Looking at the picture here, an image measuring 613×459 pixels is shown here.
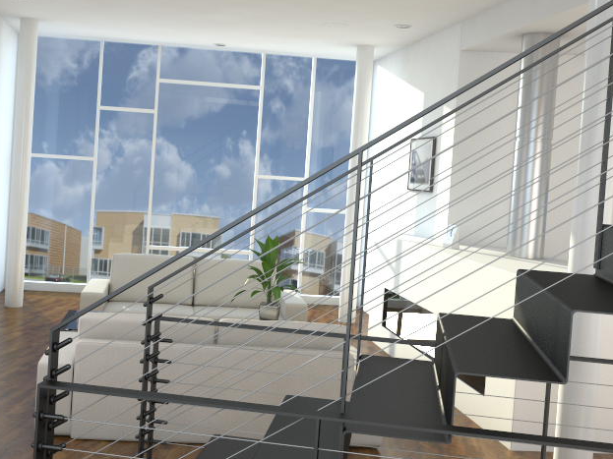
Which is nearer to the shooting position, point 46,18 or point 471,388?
point 471,388

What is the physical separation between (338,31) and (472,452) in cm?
376

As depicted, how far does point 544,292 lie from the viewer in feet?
7.83

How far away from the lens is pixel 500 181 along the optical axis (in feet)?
20.4

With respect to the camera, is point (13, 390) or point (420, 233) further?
point (420, 233)

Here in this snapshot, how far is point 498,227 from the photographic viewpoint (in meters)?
6.23

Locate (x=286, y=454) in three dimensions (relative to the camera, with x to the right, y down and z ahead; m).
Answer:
(-0.06, 0.61, 2.40)

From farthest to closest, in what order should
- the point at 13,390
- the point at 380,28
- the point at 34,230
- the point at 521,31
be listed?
the point at 34,230
the point at 380,28
the point at 521,31
the point at 13,390

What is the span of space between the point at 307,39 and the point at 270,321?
12.7 feet

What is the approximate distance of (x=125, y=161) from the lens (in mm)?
8239

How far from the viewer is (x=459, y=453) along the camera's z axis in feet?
13.8

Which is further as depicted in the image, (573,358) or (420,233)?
(420,233)

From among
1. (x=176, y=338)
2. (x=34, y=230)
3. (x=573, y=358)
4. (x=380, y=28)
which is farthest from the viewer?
(x=34, y=230)

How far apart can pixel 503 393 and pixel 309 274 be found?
14.2ft

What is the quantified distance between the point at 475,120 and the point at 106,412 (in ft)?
11.4

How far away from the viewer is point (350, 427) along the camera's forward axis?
6.96 ft

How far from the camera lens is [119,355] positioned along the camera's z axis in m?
3.90

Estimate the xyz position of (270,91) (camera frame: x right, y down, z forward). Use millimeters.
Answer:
(-355, -1339, 8434)

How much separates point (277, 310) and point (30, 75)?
3.20 m

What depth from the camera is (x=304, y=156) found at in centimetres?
854

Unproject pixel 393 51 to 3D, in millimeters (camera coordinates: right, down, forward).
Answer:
(766, -1585, 7788)

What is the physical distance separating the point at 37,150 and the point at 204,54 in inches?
72.2

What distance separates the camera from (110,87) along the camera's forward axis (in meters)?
8.16
